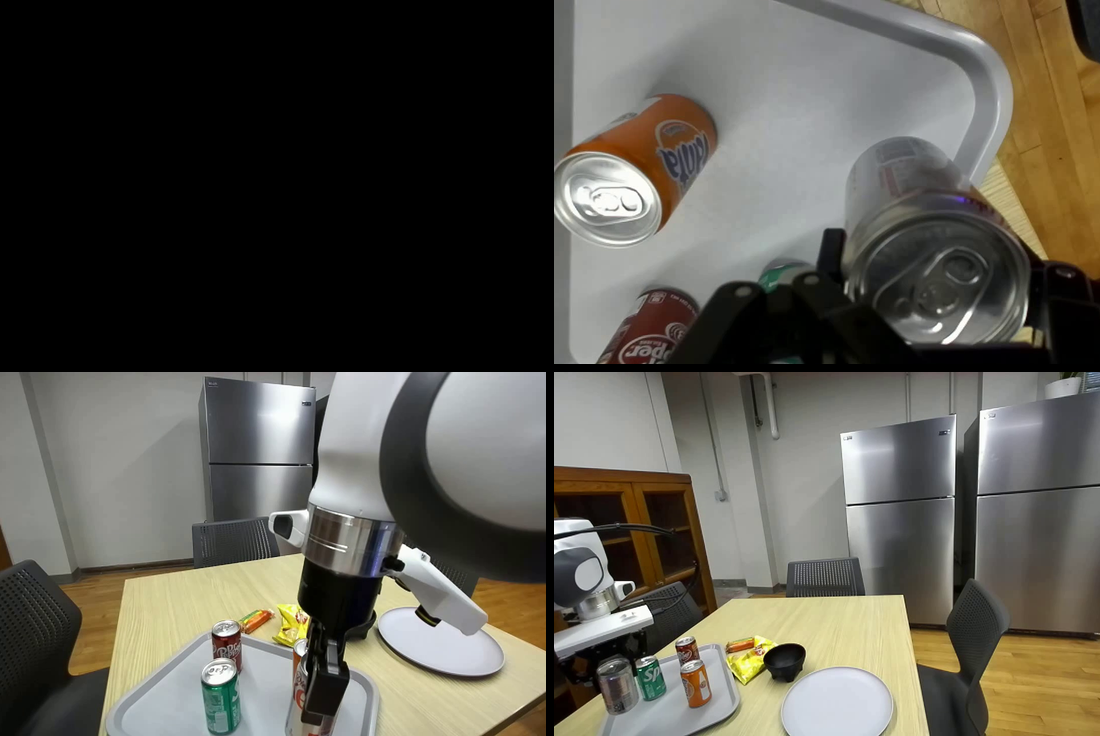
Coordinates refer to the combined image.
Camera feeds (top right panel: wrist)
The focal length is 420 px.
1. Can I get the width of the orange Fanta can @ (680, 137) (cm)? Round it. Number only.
6
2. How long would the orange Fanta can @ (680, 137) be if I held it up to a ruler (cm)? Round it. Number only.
11
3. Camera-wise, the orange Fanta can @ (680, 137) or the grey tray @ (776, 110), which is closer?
orange Fanta can
